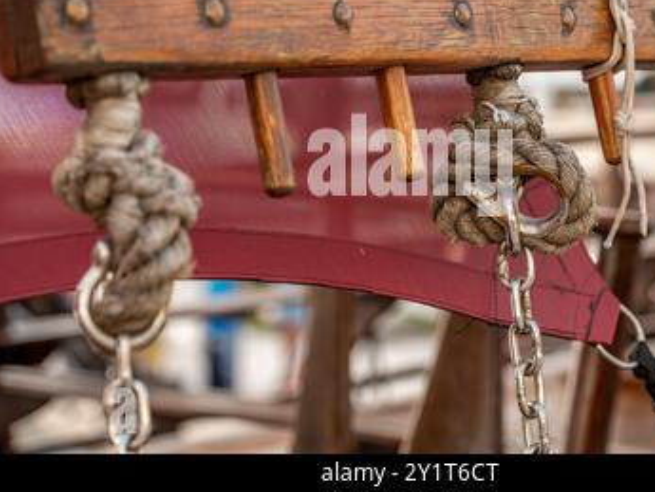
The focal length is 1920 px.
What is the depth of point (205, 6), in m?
1.543
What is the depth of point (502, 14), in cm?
171.1
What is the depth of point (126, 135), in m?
1.490
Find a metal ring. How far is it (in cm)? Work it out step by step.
Location: (86, 304)
Opposite edges: (93, 247), (133, 348)
Size in the image = √((133 − 93)² + (348 − 247)²) = 109 px
True size ≈ 8.3 cm
Distance from the camera = focal length × true size ÷ size in the image = 1920 × 8.3 ÷ 109 = 146.2 cm
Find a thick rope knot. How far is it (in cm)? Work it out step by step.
Location: (128, 202)
Opposite edges: (105, 76), (150, 321)
Size in the image = √((150 − 105)² + (321 − 76)²) = 249 px
True size ≈ 19.2 cm
Distance from the camera = focal length × true size ÷ size in the image = 1920 × 19.2 ÷ 249 = 148.0 cm
